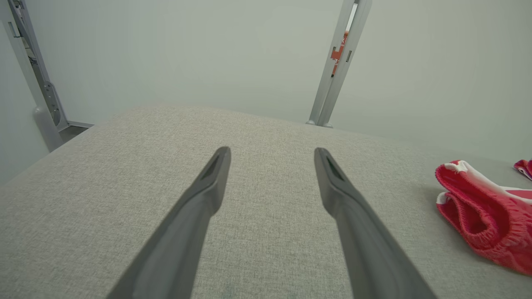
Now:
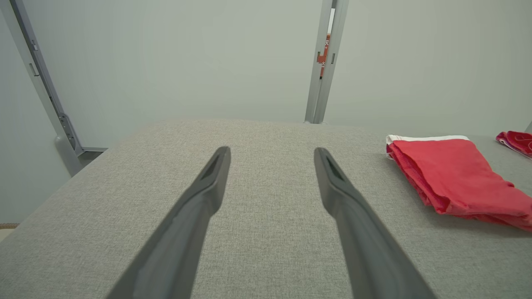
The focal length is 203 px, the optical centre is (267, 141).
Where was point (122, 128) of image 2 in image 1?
[112, 105]
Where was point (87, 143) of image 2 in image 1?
[72, 116]
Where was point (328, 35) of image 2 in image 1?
[346, 33]
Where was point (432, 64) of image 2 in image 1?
[453, 75]
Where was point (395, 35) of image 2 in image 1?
[418, 39]
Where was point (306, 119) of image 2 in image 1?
[310, 118]
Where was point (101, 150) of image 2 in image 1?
[87, 126]
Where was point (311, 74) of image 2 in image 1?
[323, 71]
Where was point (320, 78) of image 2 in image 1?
[331, 76]
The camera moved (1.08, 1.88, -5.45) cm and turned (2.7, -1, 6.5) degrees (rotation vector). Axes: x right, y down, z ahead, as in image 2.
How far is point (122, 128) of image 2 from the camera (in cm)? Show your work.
Match in image 1: (112, 105)
Lens distortion: small
Corrected for the turn = (112, 105) rotated by (-2.7, 1, -6.5) degrees = (116, 132)
Parallax in x = 116 - 122 = -6 px, too small to triangulate
Estimated depth ≈ 82.4 cm
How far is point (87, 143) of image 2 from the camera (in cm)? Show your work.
Match in image 1: (72, 116)
Lens distortion: too large to triangulate
Estimated depth ≈ 85.4 cm
